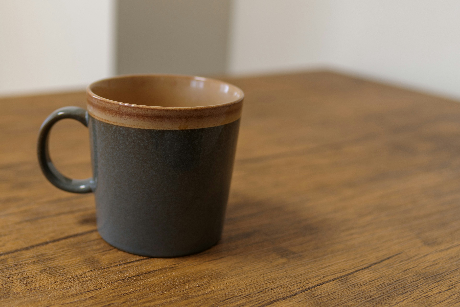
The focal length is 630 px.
> How wide is the ceramic mug @ 155,160 from the gripper's point of view? Roughly is fine.
10 cm
> What's the real length of the mug base @ 158,252, longest dimension? Roughly is fine.
7 cm
> How much length does the brown glazed rim @ 163,112 have? Roughly is fine.
8 cm
> Compute the norm of the vector from the brown glazed rim @ 163,112 to the ceramic mug @ 155,160. Roughly is fine.
3 cm
